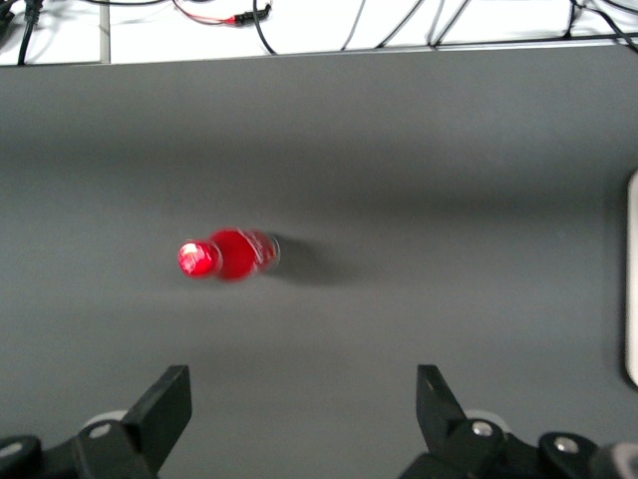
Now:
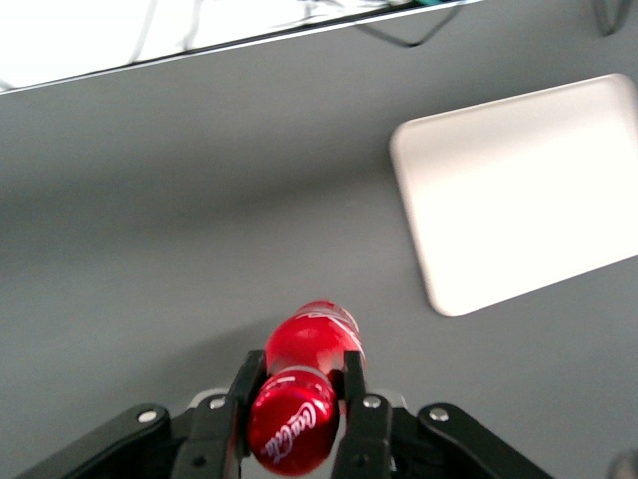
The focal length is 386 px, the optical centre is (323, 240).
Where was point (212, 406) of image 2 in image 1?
on the gripper
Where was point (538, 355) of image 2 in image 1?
out of view
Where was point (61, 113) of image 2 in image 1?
[310, 83]
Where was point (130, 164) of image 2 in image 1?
[356, 142]
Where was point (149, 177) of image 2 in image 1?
[369, 158]
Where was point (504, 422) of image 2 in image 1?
out of view
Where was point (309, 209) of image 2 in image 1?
[518, 228]
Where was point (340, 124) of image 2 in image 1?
[576, 148]
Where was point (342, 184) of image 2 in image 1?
[561, 211]
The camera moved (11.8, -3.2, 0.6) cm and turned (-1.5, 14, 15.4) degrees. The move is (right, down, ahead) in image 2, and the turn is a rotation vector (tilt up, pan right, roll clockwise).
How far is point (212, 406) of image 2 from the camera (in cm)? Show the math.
In image 1: it moves with the camera, so can't triangulate
Depth ≈ 10.7 cm
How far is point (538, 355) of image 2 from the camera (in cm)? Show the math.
In image 1: out of view, so can't triangulate
Depth ≈ 54.3 cm
